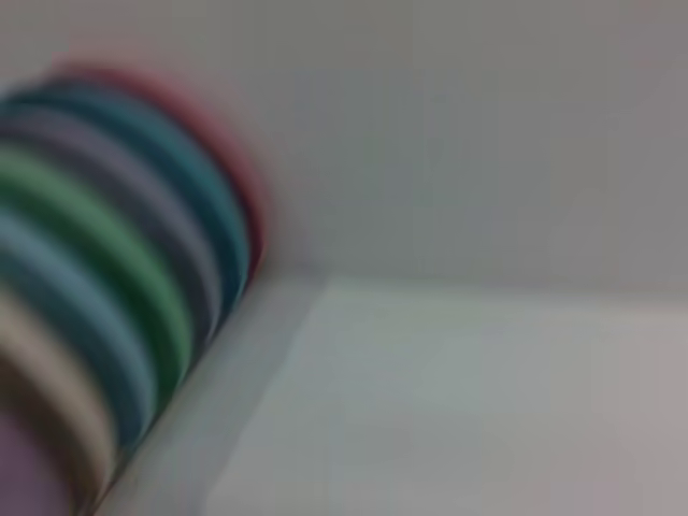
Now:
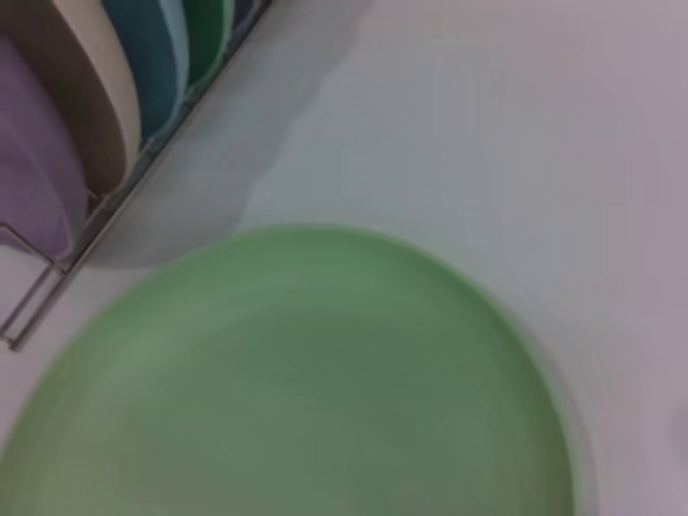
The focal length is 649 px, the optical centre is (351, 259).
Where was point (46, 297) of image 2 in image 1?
out of view
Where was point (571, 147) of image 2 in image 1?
[463, 448]
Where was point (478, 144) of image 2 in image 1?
[389, 450]
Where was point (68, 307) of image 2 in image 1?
out of view
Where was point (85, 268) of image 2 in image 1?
out of view
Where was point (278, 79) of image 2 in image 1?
[221, 404]
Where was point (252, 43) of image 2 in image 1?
[199, 376]
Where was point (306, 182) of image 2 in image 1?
[246, 497]
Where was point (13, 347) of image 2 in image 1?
out of view
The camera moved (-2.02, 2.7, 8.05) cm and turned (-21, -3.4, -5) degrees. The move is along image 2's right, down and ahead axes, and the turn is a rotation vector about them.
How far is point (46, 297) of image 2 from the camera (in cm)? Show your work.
Match in image 1: out of view, so can't triangulate
Depth by eye: about 32.5 cm
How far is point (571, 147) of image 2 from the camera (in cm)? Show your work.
Match in image 1: (463, 448)
Lens distortion: small
With the camera's turn undone = (463, 448) rotated by (21, 3.4, 5) degrees = (492, 216)
Disparity in x = 492 - 571 = -79 px
Pixels from centre = 492 - 351 = 141 px
Depth = (focal length * move right - pixels from centre * move ahead) / disparity = (649 * (-2.02) - 141 * 8.05) / (-79) = (-1310.98 - 1135.05) / (-79) = -2446.03 / (-79) = 31.0 cm
